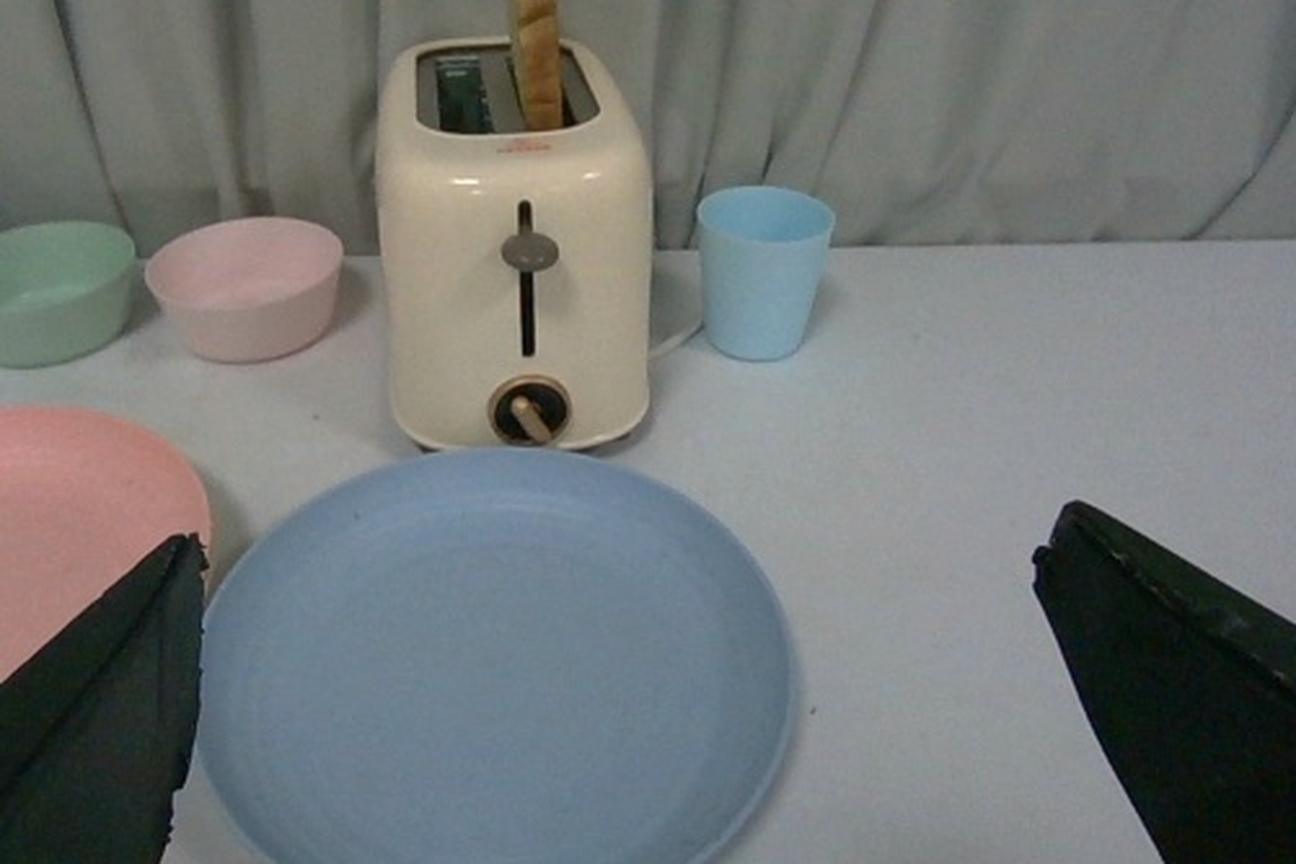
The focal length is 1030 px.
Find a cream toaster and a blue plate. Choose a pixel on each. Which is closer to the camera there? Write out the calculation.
Cream toaster: at (516, 231), depth ≈ 45.7 cm
Blue plate: at (500, 686), depth ≈ 40.5 cm
Compare the depths: 40.5 < 45.7
Closer to the camera: blue plate
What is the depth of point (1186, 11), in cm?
63.6
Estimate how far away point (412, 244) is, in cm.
47.1
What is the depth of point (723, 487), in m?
0.516
